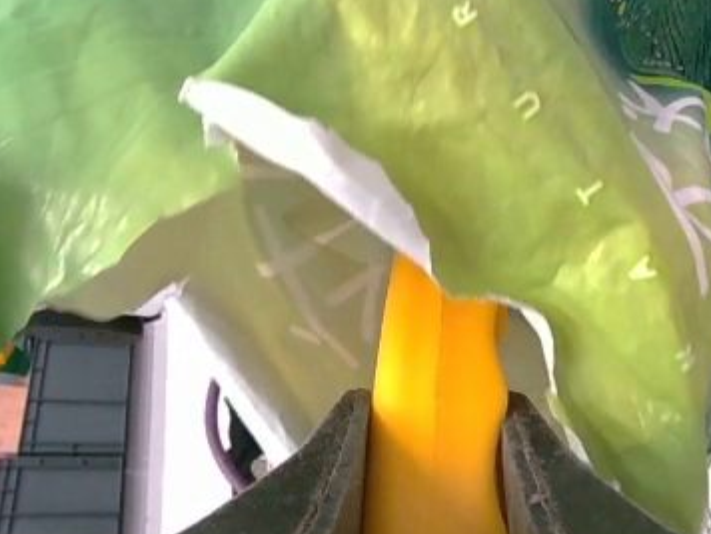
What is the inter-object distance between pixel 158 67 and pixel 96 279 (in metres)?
0.037

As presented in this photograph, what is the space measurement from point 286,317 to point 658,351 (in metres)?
0.066

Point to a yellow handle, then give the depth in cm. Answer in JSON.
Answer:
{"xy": [436, 521], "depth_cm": 10.6}

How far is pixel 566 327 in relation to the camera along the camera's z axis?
120mm

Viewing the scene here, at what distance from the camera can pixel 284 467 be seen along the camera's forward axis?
0.104m

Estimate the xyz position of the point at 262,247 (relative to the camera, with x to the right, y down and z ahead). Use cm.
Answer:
(-1.6, -0.3, 13.9)

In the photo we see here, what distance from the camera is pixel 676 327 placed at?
0.111 metres

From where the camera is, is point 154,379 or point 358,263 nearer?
point 358,263

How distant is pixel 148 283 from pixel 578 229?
7.0 cm

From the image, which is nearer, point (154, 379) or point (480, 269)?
point (480, 269)

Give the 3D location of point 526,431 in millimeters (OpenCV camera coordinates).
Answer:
(26, 25, 116)

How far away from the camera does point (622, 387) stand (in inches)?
4.55

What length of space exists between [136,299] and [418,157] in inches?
2.11

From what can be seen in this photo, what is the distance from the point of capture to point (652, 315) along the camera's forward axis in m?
0.112

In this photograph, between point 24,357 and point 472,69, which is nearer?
point 472,69

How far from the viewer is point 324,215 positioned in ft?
0.458

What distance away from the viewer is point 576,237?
0.387ft

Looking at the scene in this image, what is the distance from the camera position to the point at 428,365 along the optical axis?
0.412 feet
